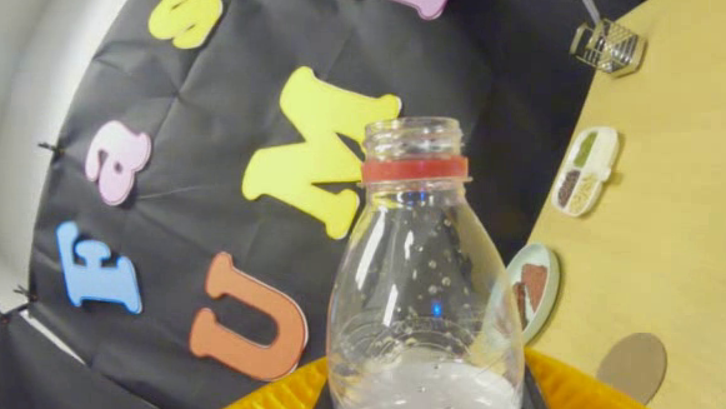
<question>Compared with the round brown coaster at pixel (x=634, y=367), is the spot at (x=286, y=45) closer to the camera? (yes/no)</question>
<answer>No.</answer>
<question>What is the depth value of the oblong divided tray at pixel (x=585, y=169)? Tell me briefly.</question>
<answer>Maybe 578 millimetres.</answer>
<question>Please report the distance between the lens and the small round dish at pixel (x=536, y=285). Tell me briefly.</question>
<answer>Looks like 538 millimetres.</answer>
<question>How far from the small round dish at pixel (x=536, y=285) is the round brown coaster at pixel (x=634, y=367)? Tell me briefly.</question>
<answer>About 250 millimetres, straight-line.</answer>
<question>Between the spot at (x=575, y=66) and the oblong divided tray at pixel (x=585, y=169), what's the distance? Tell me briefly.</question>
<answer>They're about 377 millimetres apart.</answer>
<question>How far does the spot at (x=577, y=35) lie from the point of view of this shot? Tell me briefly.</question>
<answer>The depth is 708 millimetres.</answer>
